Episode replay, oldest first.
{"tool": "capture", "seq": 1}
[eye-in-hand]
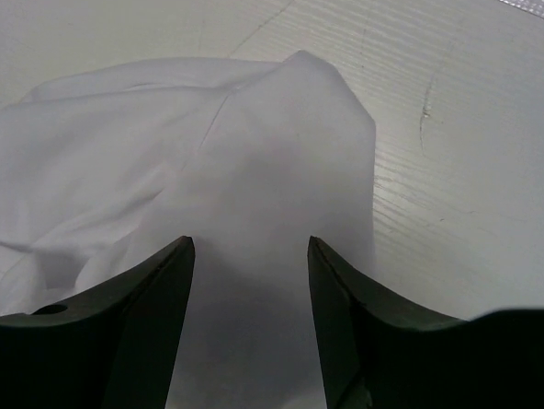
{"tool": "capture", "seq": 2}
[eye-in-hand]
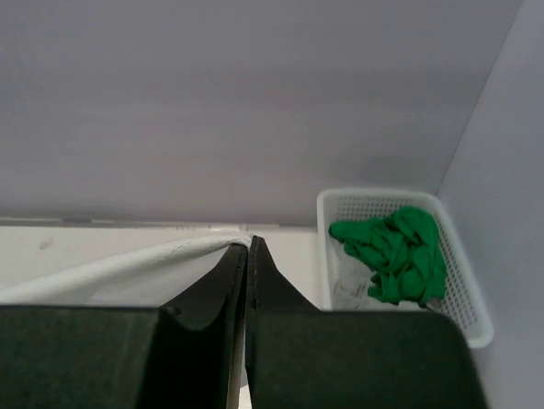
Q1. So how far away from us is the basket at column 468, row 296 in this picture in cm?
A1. 62 cm

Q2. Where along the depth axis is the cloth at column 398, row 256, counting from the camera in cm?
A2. 71 cm

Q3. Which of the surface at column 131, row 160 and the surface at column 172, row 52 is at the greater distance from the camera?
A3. the surface at column 131, row 160

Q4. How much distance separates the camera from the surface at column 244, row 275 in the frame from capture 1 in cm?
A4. 18 cm

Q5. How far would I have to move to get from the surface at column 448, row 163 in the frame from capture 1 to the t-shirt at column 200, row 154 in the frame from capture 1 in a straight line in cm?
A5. 13 cm

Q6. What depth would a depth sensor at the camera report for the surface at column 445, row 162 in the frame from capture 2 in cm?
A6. 74 cm

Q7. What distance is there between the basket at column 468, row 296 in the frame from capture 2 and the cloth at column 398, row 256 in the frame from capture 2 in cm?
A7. 14 cm

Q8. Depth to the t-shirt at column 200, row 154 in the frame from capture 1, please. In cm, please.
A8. 18 cm

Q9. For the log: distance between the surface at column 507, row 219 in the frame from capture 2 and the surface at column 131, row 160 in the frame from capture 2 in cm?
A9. 70 cm

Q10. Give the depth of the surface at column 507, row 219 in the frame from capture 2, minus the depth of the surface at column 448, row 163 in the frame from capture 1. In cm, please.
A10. 37 cm

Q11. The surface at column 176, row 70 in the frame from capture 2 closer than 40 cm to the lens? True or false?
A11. false

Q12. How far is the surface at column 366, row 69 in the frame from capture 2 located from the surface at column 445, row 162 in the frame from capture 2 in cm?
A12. 28 cm

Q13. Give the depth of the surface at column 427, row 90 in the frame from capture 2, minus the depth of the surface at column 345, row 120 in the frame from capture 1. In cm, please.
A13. 44 cm

